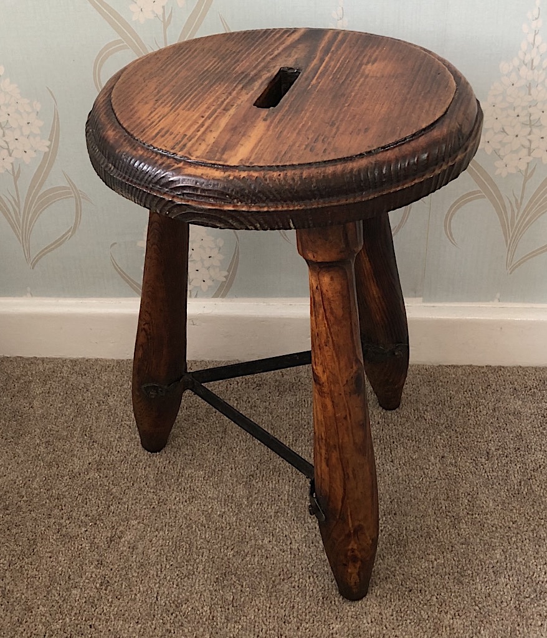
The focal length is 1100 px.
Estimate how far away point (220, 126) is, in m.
0.83
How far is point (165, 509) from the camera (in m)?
1.10
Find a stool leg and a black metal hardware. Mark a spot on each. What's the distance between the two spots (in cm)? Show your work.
Stool leg: pixel (340, 408), depth ≈ 90.3 cm
Black metal hardware: pixel (240, 418), depth ≈ 105.1 cm
Offset across the image ≈ 8.9 cm
Depth offset = 105.1 - 90.3 = 14.8 cm
Total distance = √(offset across the image² + depth offset²) = √(8.9² + 14.8²) = 17.3 cm
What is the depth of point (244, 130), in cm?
81.9
